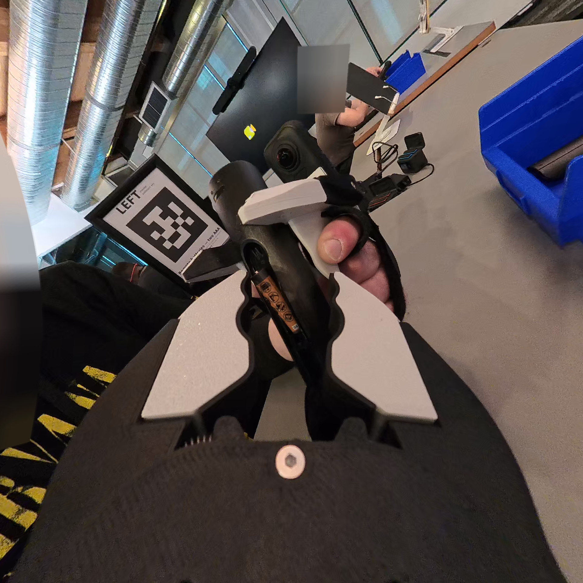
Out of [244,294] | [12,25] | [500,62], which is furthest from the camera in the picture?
[12,25]

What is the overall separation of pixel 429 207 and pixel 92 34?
14.678ft

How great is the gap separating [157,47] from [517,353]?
5.46 meters

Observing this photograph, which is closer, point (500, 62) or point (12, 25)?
point (500, 62)

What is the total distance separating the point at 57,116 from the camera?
105.28 inches

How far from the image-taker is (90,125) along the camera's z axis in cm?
320.1

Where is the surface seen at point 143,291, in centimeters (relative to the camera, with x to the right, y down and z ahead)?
(-24.7, 0.1, 40.8)

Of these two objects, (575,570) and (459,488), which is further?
(575,570)

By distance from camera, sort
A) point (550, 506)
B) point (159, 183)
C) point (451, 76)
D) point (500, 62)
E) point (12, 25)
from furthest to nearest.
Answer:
point (12, 25) > point (451, 76) > point (500, 62) > point (159, 183) > point (550, 506)

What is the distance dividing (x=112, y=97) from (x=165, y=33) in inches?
64.15

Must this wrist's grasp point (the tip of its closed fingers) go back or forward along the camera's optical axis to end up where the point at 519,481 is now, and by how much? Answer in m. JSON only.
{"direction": "back", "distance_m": 0.093}

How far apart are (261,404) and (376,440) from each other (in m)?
0.41

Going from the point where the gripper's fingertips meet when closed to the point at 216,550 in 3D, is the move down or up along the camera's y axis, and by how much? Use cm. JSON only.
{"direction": "down", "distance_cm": 5.0}

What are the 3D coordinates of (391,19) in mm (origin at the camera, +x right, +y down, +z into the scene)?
(1401, -3795, 3414)

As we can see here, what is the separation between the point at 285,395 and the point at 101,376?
0.24 m

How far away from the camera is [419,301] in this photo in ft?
1.00

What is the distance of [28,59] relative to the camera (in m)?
2.13

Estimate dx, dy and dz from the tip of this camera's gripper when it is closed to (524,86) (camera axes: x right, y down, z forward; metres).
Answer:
(0.271, -0.230, 0.141)

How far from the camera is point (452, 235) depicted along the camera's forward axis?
1.128 feet

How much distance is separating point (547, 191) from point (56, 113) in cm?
411.5

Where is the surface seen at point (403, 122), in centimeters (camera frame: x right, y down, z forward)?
(55.2, -83.5, 120.7)

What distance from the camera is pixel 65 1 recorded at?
6.335ft

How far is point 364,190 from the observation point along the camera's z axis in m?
0.81

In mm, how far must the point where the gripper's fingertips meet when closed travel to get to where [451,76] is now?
1598

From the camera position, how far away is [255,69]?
2939mm

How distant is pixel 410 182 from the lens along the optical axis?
720 millimetres

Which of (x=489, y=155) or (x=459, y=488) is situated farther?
(x=489, y=155)
